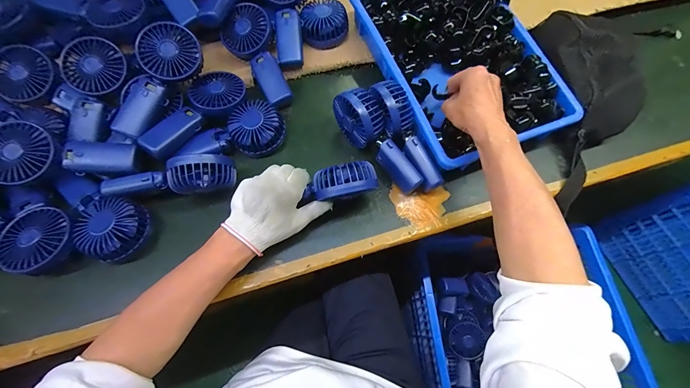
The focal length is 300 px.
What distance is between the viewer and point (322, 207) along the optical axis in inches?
16.43

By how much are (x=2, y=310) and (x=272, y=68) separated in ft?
1.756

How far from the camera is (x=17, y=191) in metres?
0.426

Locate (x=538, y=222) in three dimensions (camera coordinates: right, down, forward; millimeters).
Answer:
(191, 29, 300)

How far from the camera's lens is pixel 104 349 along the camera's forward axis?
1.147 feet

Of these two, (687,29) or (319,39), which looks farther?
(687,29)

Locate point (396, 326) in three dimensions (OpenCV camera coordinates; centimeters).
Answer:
(8.6, 22.3, 51.1)

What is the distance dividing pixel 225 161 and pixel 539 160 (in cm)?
49.9

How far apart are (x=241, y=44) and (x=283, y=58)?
0.072 m

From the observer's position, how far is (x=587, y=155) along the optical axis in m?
0.492

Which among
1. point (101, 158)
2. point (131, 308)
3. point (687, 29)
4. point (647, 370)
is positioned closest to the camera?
point (131, 308)

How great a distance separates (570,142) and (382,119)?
0.998 ft

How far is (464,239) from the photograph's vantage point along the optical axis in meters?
0.756

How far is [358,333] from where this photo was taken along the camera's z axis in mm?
499

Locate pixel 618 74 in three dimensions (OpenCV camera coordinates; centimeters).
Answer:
(42.9, -18.7, 47.7)

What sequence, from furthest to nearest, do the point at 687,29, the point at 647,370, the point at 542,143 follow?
the point at 647,370
the point at 687,29
the point at 542,143

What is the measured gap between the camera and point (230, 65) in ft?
1.820

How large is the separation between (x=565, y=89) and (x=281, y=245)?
494 mm

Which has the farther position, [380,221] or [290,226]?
[380,221]

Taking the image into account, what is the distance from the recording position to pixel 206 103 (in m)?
0.475

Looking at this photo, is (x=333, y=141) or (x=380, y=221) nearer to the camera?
(x=380, y=221)

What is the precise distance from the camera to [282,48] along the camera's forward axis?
52.1 centimetres

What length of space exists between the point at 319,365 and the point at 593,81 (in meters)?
0.611
